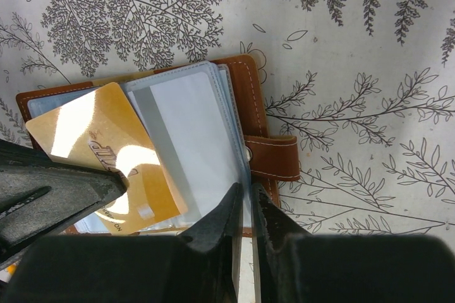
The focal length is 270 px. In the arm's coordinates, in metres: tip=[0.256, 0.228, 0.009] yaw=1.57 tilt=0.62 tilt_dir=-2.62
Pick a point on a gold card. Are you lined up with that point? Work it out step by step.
Gold card: pixel (90, 135)
Where the gripper would land, going straight down: (246, 188)
Error right in the picture ≈ -0.084 m
Error up in the picture ≈ 0.028 m
Picture right, in the arm's axes = (cos(yaw), sin(yaw)) = (cos(1.57), sin(1.57)) = (0.001, 1.000)
Picture up, in the arm's axes = (-sin(yaw), cos(yaw)) = (-1.000, 0.001)
Move = error right * picture right + error up * picture up = -0.084 * (0.001, 1.000) + 0.028 * (-1.000, 0.001) = (-0.028, -0.084) m
Target = tip + move = (0.256, 0.228) + (-0.028, -0.084) = (0.228, 0.144) m
Distance to move = sqrt((-0.028)^2 + (-0.084)^2) = 0.089 m
Lined up (within 0.02 m)? 0.089 >= 0.02, so no
